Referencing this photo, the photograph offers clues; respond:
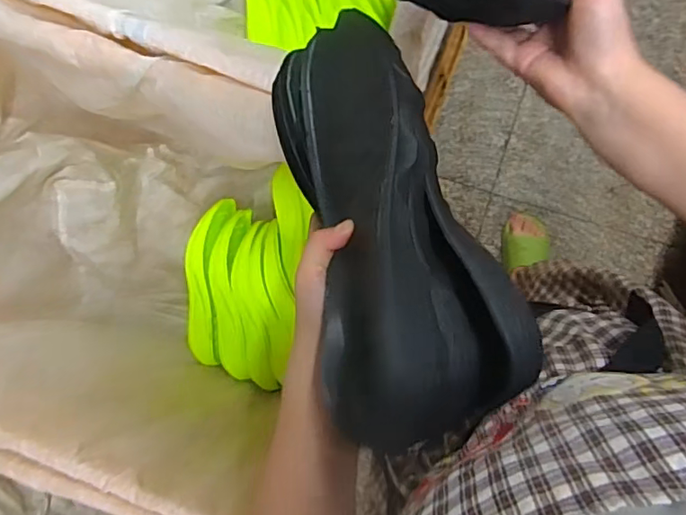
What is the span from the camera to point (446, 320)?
0.335 metres

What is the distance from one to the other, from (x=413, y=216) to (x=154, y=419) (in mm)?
544

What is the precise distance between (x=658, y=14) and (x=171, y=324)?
4.045 ft

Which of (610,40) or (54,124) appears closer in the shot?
(610,40)

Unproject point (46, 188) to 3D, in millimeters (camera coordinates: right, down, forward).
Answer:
(-451, -107, 874)

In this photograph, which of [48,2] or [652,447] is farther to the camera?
[48,2]

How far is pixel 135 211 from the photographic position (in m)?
0.931

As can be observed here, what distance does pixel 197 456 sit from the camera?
2.322 ft

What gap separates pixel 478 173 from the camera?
127.1cm

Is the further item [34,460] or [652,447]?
[34,460]

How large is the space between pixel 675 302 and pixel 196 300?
1.042 m

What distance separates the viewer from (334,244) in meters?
0.407

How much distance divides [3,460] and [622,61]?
2.413ft

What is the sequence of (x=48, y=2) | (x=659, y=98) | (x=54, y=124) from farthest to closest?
1. (x=54, y=124)
2. (x=48, y=2)
3. (x=659, y=98)

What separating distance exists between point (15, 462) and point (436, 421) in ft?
1.829

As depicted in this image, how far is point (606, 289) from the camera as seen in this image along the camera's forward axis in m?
0.588

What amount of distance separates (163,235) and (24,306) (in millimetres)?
233

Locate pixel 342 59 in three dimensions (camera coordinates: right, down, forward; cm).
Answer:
(0.0, -15.0, 40.9)

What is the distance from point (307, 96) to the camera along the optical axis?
0.447 m

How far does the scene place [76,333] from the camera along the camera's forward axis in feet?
2.901

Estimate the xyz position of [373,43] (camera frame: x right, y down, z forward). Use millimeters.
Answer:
(22, -152, 381)

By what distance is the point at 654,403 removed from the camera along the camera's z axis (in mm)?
237

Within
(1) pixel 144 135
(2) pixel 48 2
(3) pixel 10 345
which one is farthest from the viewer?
(1) pixel 144 135
